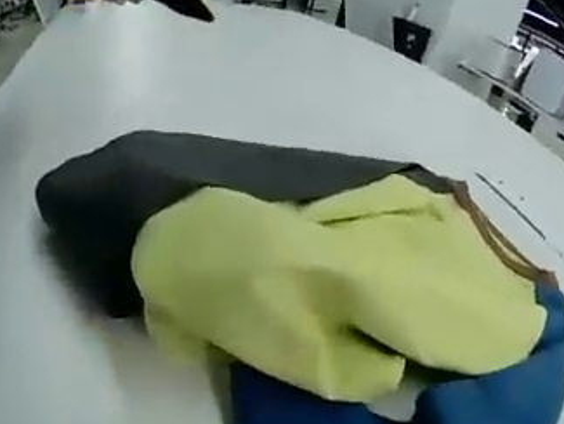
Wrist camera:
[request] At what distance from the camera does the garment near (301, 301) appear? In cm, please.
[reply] 13.8 centimeters
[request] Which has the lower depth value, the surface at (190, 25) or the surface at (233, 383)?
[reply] the surface at (233, 383)
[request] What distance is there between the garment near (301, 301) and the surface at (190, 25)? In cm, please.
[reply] 91.7 centimeters
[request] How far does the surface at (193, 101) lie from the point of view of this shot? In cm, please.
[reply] 39.8 centimeters
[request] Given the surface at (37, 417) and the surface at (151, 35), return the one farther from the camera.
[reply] the surface at (151, 35)
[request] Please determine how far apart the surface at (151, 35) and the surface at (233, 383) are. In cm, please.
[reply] 75.1 centimeters
